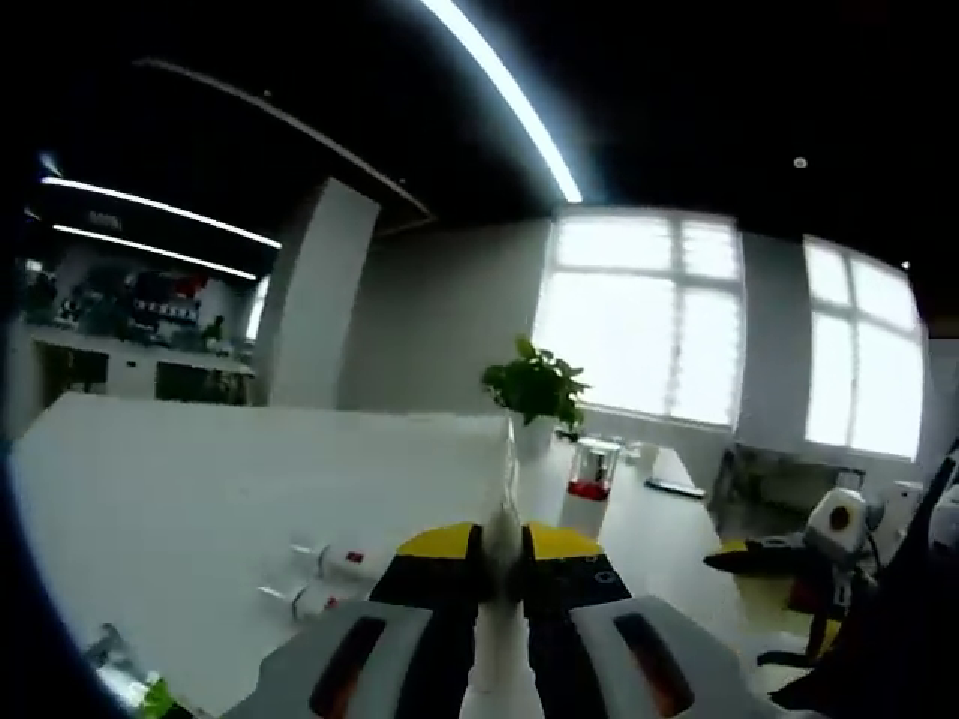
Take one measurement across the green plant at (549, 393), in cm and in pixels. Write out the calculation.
Actual size ≈ 32.0 cm
Opposite edges: (499, 365), (581, 412)
Size in pixels = √((581 - 499)² + (412 - 365)²) = 95 px
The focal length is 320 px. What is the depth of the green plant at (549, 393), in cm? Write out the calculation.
Distance = focal length · actual size / size in pixels = 320 · 32.0 / 95 = 107.8 cm
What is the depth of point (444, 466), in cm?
69.0
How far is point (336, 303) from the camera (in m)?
2.781
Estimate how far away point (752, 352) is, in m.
1.796
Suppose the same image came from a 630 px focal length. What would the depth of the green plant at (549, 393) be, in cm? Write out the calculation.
Distance = focal length · actual size / size in pixels = 630 · 32.0 / 95 = 212.2 cm
